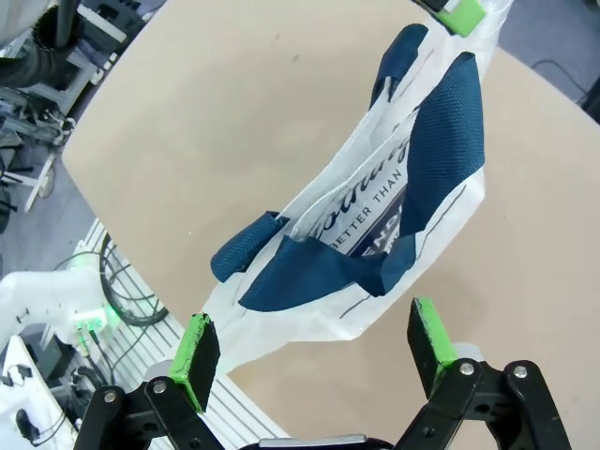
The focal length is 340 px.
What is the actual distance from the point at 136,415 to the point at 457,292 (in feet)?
1.193

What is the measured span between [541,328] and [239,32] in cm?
60.7

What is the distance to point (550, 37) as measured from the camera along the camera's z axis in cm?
105.3

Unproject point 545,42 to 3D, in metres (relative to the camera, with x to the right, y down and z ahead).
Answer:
(1.140, -0.876, 1.065)

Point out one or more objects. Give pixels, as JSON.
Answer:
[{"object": "straps", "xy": [441, 140]}]

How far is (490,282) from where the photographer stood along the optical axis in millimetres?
347

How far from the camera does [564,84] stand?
1005 mm

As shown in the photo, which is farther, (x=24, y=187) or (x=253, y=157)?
(x=24, y=187)

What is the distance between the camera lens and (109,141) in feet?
1.844

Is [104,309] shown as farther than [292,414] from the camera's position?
Yes

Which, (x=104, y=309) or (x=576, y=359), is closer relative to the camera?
(x=576, y=359)

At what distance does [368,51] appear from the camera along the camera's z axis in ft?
1.378

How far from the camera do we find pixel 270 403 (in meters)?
0.425

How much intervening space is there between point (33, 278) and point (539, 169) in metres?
0.843

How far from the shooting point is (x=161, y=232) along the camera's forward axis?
0.492 m

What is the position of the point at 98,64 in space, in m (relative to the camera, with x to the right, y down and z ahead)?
(-1.171, -1.026, 1.636)

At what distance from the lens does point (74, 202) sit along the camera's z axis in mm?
1592

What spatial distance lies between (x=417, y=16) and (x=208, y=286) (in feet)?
1.610
